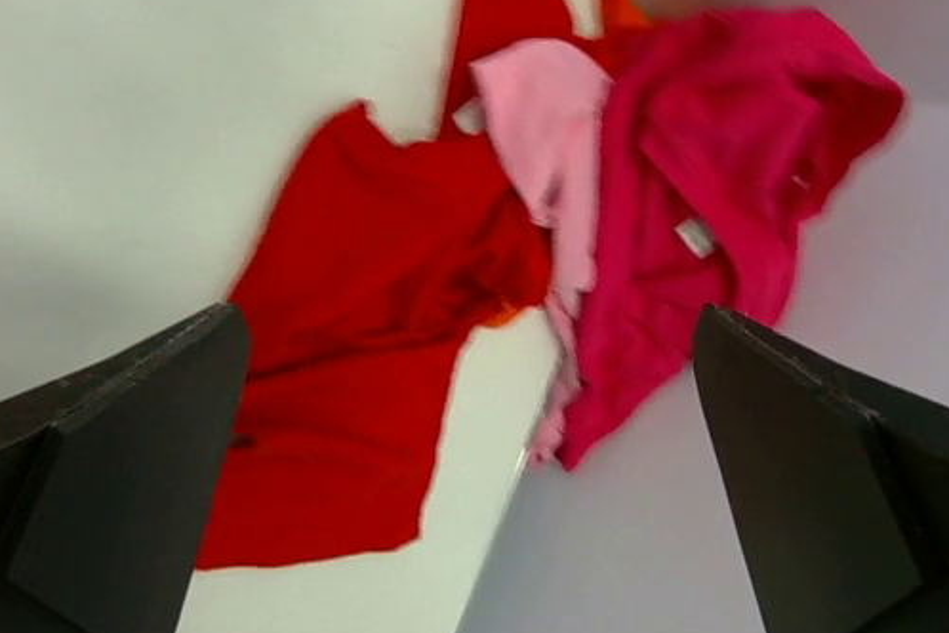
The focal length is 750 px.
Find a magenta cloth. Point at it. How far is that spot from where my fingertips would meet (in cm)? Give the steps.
Where the fingertips would meet: pixel (464, 321), depth ≈ 14.9 cm
Magenta cloth: pixel (740, 115), depth ≈ 45.9 cm
Ahead = object depth - fingertip depth = 45.9 - 14.9 = 31.0 cm
Right of the fingertips ≈ 16.9 cm
Down from the fingertips ≈ -8.3 cm
Total distance = sqrt(ahead^2 + right^2 + down^2) = sqrt(31.0^2 + 16.9^2 + (-8.3)^2) = 36.3 cm
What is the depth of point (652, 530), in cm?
55.2
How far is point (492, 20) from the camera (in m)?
0.47
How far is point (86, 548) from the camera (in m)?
0.09
